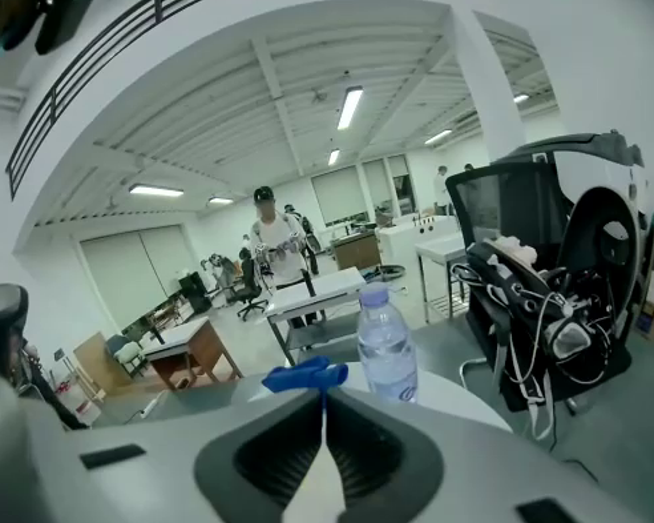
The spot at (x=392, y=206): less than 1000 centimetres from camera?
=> yes
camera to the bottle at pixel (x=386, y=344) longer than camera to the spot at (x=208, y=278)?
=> no
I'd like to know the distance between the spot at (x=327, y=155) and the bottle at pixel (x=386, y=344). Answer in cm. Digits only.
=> 553.6
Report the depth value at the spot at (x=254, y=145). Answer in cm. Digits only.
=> 329.4
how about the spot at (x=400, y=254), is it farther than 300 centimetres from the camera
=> yes
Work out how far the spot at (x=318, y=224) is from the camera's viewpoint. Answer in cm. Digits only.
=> 529.6
